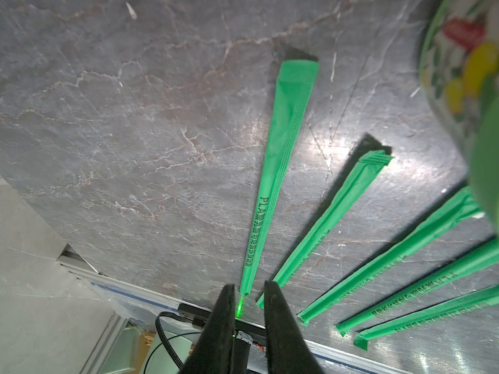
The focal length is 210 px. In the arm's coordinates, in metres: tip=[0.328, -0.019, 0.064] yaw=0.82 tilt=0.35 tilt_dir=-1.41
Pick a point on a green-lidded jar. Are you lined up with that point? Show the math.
Green-lidded jar: at (484, 70)
Where the gripper would land: (266, 211)
Error right in the picture ≈ 0.041 m
Error up in the picture ≈ 0.090 m
Picture right, in the arm's axes = (cos(yaw), sin(yaw)) = (cos(0.82), sin(0.82)) = (0.682, 0.731)
Picture up, in the arm's axes = (-sin(yaw), cos(yaw)) = (-0.731, 0.682)
Move = error right × picture right + error up × picture up = 0.041 × (0.682, 0.731) + 0.090 × (-0.731, 0.682) = (-0.038, 0.091) m
Goal = tip + move = (0.328, -0.019) + (-0.038, 0.091) = (0.290, 0.072) m
Length of the move = √((-0.038)² + 0.091²) = 0.099 m
Lined up (within 0.02 m)? 0.099 ≥ 0.02, so no
